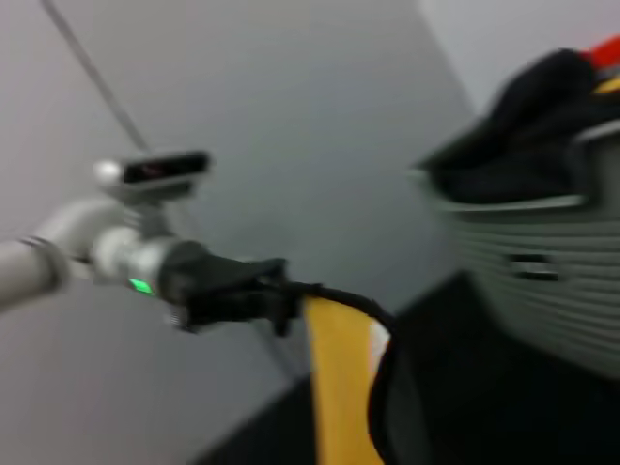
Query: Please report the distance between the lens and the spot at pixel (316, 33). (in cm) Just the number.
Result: 74.1
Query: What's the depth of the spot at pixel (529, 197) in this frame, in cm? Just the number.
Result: 38.6
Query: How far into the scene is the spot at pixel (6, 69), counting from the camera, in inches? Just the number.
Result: 27.2
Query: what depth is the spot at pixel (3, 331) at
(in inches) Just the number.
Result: 27.3
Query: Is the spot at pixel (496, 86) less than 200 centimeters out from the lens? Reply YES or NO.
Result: YES
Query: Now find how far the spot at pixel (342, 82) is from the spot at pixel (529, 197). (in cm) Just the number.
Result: 41.0
